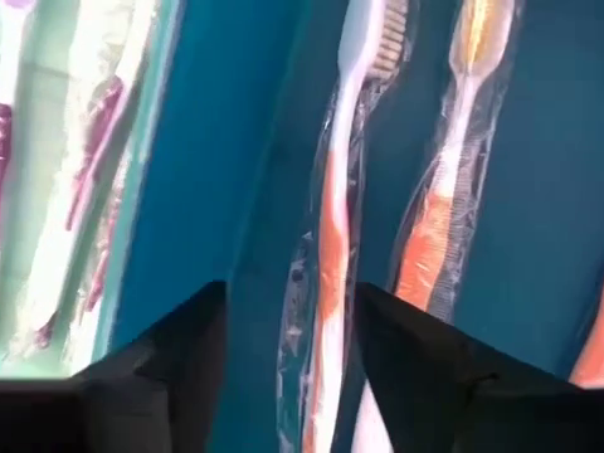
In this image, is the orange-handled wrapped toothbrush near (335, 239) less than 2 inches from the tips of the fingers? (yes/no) yes
